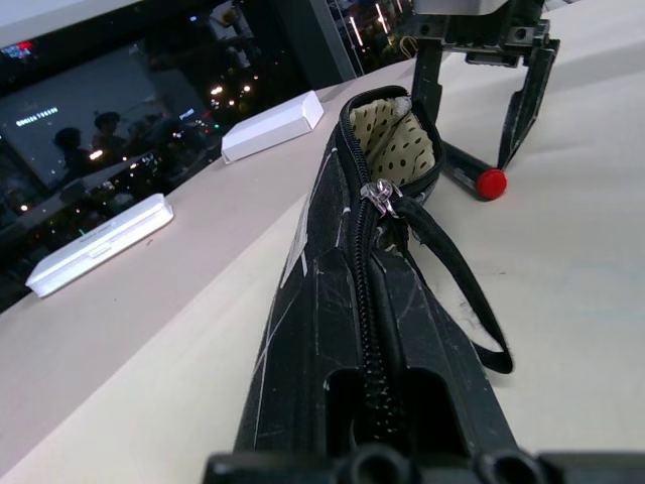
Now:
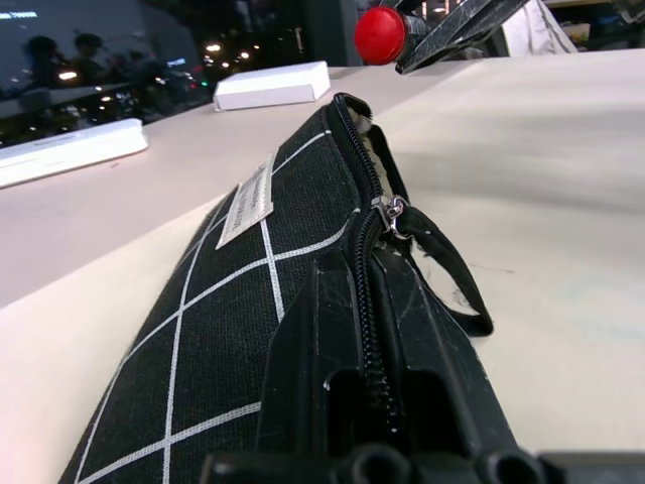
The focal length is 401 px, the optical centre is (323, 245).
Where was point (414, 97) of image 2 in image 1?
hidden
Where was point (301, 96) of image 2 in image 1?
[299, 129]
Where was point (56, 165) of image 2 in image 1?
[101, 255]
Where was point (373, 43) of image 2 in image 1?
moved
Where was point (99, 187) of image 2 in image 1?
[139, 268]
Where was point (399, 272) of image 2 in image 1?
on the gripper
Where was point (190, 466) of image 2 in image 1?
out of view
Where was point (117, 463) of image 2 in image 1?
out of view
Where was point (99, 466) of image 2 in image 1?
out of view
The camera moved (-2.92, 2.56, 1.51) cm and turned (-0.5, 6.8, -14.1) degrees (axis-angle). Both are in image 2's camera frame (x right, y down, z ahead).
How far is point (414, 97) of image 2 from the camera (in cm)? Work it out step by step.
In image 1: hidden, so can't triangulate
Depth ≈ 50.9 cm
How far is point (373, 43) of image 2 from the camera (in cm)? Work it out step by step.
In image 1: it moved, so can't triangulate
Depth ≈ 15.2 cm
